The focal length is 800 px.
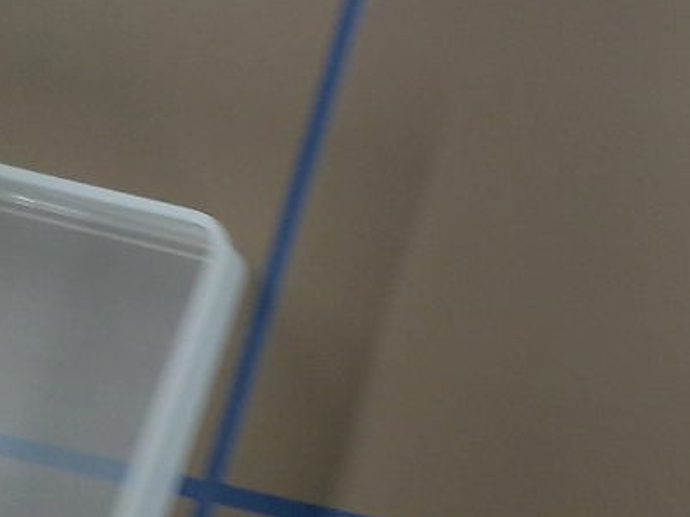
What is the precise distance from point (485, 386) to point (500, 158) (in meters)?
0.117

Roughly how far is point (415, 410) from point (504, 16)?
211 millimetres

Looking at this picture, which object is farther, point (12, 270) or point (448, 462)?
point (12, 270)

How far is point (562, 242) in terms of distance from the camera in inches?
15.99

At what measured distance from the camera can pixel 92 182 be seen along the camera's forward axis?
434 millimetres

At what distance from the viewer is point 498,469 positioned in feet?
1.313

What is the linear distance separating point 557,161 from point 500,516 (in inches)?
7.13

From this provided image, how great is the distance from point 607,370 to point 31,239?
0.304 meters

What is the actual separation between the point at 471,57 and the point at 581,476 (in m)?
0.222

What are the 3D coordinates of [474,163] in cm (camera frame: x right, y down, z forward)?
(6.7, -5.0, 41.4)

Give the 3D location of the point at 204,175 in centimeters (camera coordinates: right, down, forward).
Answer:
(-7.3, -4.4, 42.8)

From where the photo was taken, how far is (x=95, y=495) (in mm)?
418

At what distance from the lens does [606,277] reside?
0.403 m

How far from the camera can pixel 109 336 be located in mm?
424

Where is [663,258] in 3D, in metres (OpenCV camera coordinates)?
(0.162, 0.000, 0.401)

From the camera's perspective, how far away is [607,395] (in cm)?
39.8

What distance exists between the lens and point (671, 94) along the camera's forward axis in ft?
1.335

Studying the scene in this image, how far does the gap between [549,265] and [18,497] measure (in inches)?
11.55

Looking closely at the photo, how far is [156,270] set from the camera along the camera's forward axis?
422 millimetres

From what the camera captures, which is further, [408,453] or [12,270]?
[12,270]
